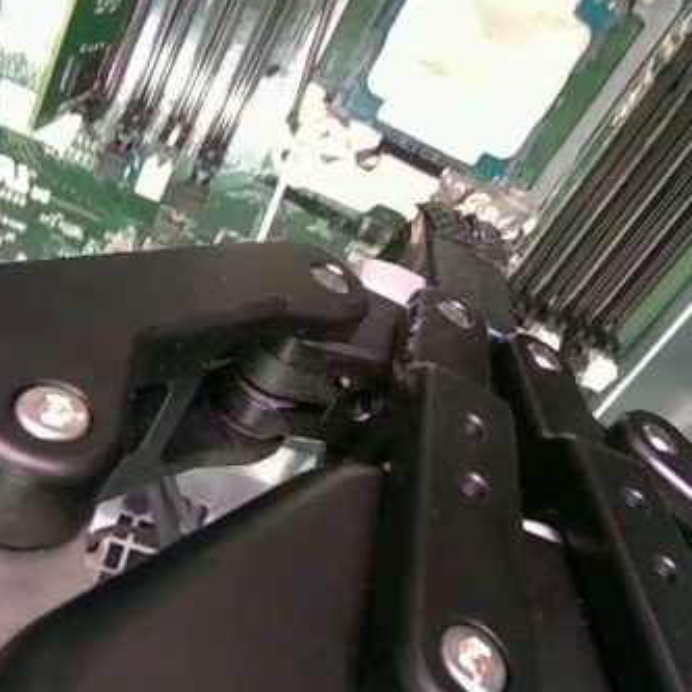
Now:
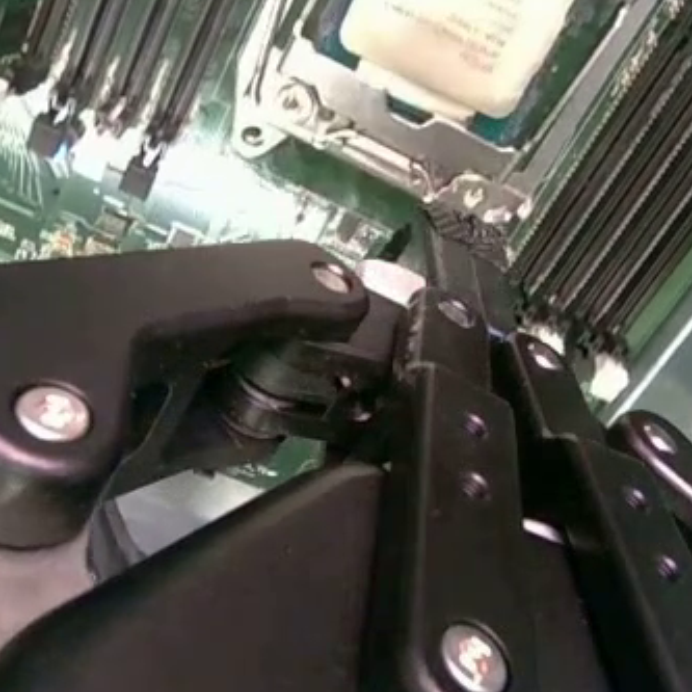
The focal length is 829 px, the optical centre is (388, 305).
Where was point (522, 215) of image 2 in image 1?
[528, 228]
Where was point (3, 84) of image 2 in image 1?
[78, 119]
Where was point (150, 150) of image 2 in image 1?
[202, 170]
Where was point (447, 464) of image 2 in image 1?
on the gripper
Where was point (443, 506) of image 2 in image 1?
on the gripper
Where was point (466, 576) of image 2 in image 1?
on the gripper
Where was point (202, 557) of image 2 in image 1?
on the gripper
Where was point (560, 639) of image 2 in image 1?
on the gripper
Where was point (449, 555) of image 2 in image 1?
on the gripper
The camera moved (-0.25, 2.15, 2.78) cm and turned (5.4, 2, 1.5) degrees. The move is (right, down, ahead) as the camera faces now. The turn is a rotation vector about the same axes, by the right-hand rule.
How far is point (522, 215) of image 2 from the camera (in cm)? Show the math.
Same point in image 1: (528, 228)
Lens distortion: small
Corrected for the turn = (528, 228) rotated by (-5.4, -2, -1.5) degrees = (497, 303)
Disparity in y = 303 - 215 = 88 px
Pixels from centre = 303 - 305 = -2 px
Depth = (focal length * move down - pixels from centre * move ahead) / disparity = (829 * 2.15 - (-2) * 2.78) / 88 = (1782.35 - (-5.56)) / 88 = 1787.91 / 88 = 20.3 cm
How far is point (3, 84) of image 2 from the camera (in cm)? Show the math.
Same point in image 1: (78, 119)
Lens distortion: small
Corrected for the turn = (78, 119) rotated by (-5.4, -2, -1.5) degrees = (46, 206)
Disparity in y = 206 - 84 = 122 px
Pixels from centre = 206 - 305 = -99 px
Depth = (focal length * move down - pixels from centre * move ahead) / disparity = (829 * 2.15 - (-99) * 2.78) / 122 = (1782.35 - (-275.22)) / 122 = 2057.57 / 122 = 16.9 cm
